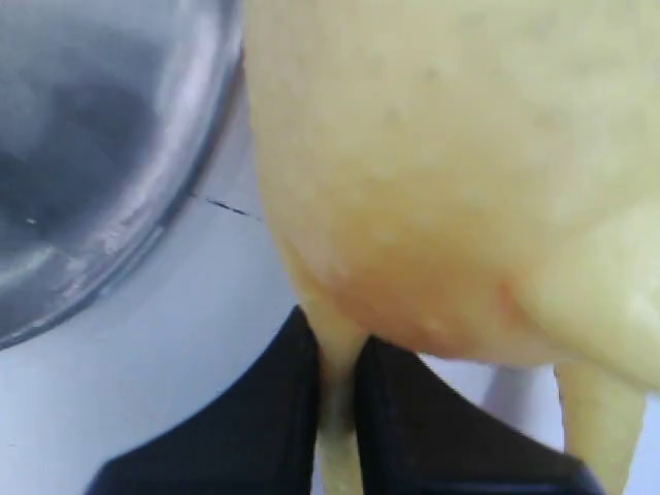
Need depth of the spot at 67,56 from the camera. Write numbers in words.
six inches
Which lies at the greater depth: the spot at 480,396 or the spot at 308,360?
the spot at 480,396
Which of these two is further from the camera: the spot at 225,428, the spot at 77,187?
the spot at 77,187
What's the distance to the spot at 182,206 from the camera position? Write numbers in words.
six inches
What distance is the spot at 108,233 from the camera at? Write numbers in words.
six inches
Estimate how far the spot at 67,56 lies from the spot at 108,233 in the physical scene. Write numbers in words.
two inches
